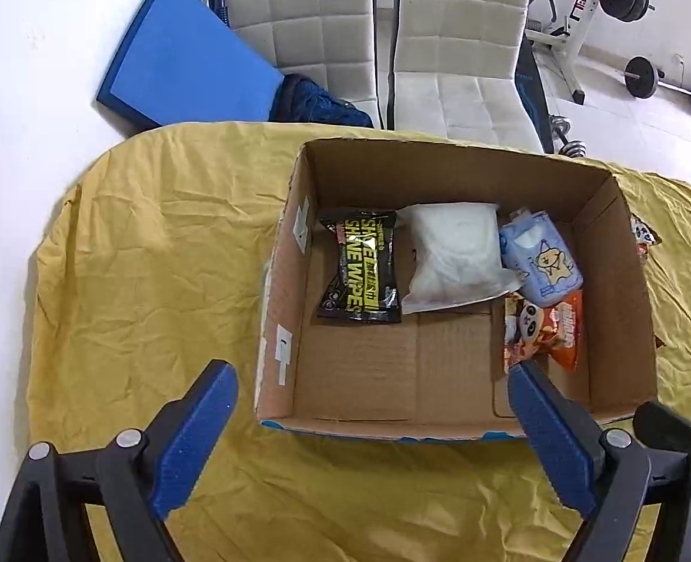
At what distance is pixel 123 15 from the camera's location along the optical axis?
401mm

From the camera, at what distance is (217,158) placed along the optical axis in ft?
1.503

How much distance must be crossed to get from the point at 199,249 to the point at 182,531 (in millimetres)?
324

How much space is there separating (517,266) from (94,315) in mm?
499

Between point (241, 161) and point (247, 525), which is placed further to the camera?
point (241, 161)

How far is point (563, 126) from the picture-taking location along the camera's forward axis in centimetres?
128.5

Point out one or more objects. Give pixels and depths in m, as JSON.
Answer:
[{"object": "blue tissue pack", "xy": [542, 264], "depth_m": 0.347}, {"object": "blue mat", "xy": [180, 55], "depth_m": 0.516}, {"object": "orange snack bag", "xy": [545, 331], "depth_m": 0.294}, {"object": "white soft pack", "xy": [451, 255], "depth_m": 0.327}, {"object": "yellow cloth", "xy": [145, 272], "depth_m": 0.390}, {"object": "open cardboard box", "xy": [621, 307], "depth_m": 0.284}]

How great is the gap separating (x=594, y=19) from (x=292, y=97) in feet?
6.924

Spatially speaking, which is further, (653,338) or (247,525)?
(247,525)

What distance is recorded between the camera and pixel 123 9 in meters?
0.392

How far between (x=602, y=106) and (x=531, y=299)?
1.947 metres

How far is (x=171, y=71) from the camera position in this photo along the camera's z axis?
508 mm

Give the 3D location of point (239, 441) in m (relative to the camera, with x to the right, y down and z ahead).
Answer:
(-0.106, 0.159, 0.324)

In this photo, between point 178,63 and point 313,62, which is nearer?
point 178,63

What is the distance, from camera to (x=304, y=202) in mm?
358

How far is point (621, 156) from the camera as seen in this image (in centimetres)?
132.6

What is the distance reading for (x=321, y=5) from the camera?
2.226ft

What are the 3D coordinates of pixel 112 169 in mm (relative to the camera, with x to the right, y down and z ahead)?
(-344, -156, 431)
